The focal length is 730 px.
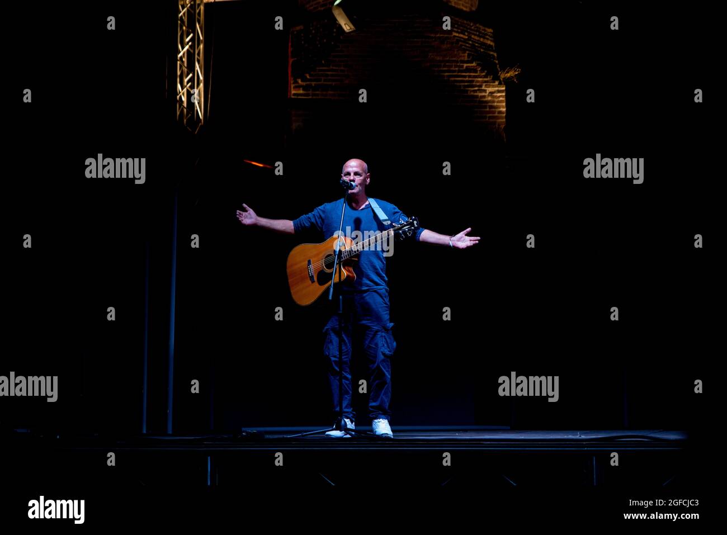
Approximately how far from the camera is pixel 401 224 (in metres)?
4.56

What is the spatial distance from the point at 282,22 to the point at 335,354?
10.8 feet

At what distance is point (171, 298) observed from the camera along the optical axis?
539cm

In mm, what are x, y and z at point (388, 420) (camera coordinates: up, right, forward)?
(-989, 161, 4699)

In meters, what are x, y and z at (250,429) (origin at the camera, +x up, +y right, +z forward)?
(-1.28, -0.89, 5.77)

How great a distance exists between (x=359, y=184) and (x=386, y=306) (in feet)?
2.68

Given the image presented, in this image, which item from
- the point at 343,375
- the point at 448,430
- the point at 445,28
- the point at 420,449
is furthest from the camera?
the point at 445,28

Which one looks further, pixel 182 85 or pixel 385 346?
pixel 182 85

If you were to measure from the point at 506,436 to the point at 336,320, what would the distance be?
1.30 metres

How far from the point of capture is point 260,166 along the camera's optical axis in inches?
231

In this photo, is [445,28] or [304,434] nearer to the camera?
[304,434]

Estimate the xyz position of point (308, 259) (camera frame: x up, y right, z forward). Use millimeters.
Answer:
(52, -368, 4871)

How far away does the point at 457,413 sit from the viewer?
234 inches

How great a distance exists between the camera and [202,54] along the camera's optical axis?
5.70 m

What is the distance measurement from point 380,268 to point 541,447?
1533 mm

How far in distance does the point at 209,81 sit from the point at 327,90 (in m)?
1.09

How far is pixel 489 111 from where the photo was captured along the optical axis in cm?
630

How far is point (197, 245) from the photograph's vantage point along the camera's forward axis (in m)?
5.52

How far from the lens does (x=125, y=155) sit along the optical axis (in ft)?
17.3

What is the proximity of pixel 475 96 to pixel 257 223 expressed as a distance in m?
2.48

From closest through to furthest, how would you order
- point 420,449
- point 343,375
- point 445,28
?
point 420,449 < point 343,375 < point 445,28

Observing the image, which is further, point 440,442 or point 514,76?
point 514,76

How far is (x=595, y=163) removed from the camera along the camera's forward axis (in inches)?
223
